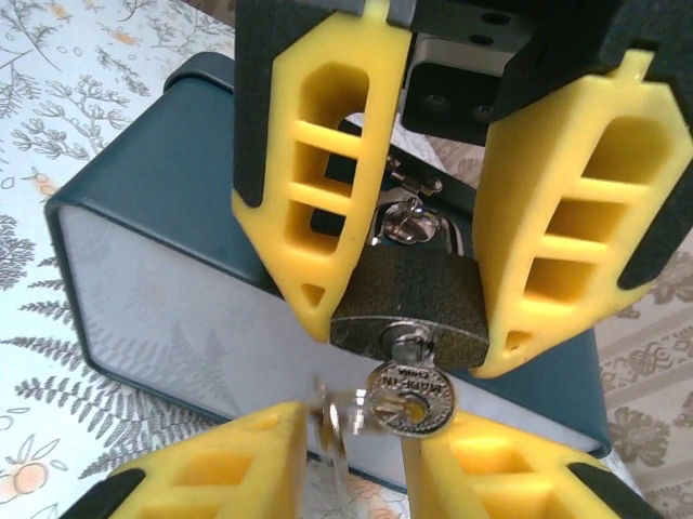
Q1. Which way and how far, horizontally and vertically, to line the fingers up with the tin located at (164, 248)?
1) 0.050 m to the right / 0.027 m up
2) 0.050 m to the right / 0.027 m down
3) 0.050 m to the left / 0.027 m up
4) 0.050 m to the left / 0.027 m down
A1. 3)

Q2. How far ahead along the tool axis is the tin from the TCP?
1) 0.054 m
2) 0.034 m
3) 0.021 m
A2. 2)

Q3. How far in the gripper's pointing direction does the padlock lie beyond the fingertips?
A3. 0.005 m

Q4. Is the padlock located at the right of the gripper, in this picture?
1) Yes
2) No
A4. 1)

